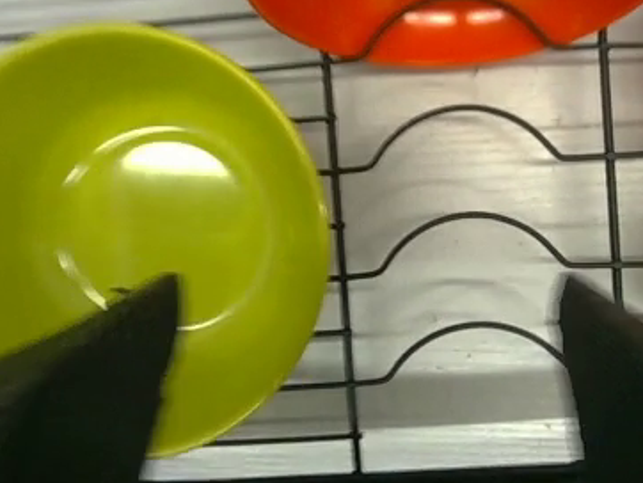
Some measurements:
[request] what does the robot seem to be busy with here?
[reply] handling dishes on a wire rack
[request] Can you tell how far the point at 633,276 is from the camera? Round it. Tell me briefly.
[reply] Somewhere near 23cm.
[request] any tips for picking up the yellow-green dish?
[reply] grip it gently by the rim, since its glossy surface could be slippery.
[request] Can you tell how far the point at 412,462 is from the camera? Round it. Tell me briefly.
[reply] Somewhere near 25cm.
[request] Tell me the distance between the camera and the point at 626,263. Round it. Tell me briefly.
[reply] It's roughly 23cm from the lens.
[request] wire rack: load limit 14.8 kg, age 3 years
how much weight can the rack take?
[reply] 14.8 kg
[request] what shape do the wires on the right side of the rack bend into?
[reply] rounded arches
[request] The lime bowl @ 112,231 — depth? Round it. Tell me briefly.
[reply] I'd estimate 24cm.
